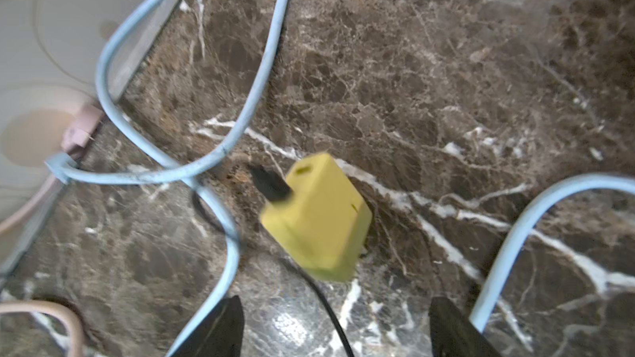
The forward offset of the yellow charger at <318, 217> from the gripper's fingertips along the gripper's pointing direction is 0.036m.
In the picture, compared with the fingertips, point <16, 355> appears lower.
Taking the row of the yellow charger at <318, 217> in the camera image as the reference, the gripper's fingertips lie below it.
